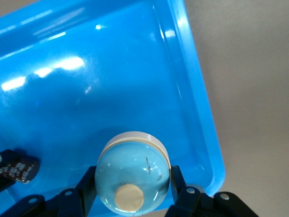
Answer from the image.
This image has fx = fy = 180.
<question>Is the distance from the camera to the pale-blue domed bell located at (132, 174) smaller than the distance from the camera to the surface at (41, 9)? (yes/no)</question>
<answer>yes</answer>
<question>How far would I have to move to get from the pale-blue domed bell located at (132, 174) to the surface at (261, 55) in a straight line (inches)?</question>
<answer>It's about 7.5 inches.</answer>
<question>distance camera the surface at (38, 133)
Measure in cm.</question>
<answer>The depth is 23.2 centimetres.</answer>
